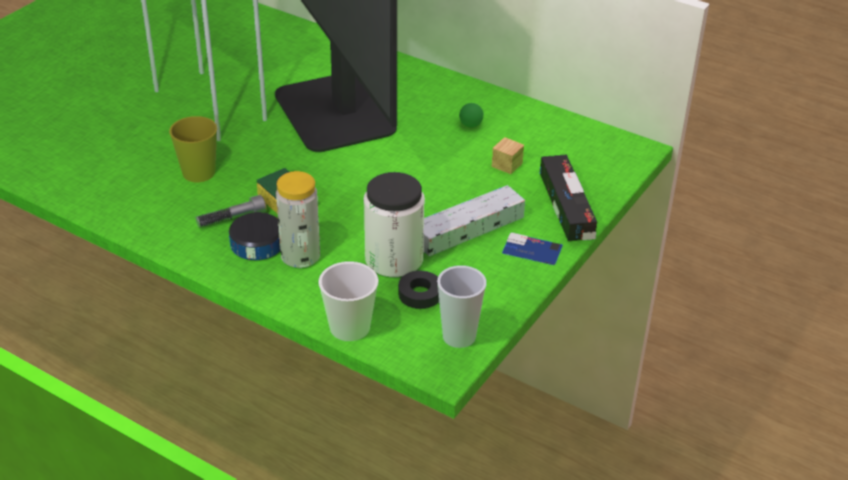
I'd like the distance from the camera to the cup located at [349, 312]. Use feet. 5.5
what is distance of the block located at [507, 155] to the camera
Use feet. 6.7
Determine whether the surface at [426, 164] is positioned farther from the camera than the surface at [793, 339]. No
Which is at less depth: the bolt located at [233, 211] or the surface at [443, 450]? bolt located at [233, 211]
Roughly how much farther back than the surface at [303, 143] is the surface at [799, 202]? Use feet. 3.6
